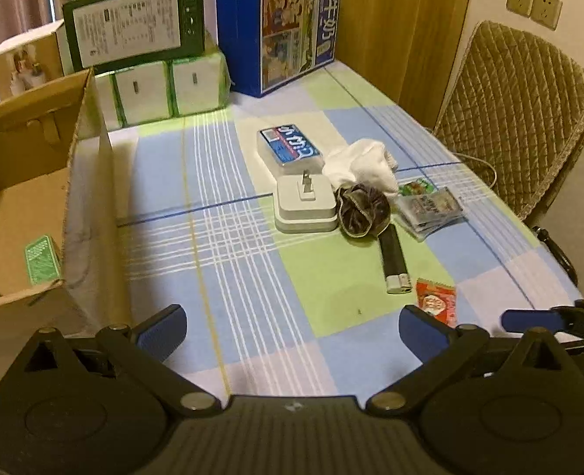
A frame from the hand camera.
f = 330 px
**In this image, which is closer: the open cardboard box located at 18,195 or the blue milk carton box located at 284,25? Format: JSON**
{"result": "open cardboard box"}

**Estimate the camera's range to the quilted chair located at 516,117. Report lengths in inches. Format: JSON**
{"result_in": 25.2}

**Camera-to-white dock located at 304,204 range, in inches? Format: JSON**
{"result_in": 12.2}

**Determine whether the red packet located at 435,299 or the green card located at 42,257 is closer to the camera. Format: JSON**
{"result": "green card"}

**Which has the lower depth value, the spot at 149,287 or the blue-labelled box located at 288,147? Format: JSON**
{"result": "spot at 149,287"}

